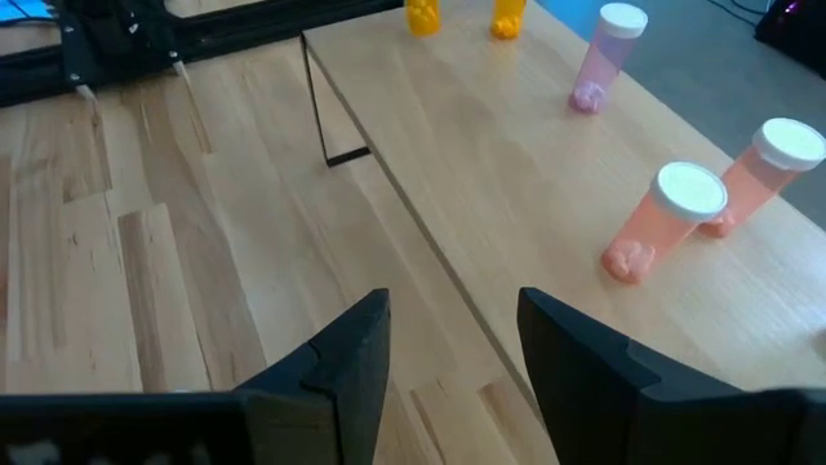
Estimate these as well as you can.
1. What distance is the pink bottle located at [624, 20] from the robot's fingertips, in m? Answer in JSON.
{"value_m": 0.208}
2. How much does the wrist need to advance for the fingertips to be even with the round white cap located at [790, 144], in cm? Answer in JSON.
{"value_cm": 8.5}
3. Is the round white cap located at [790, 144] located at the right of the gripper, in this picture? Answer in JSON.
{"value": true}
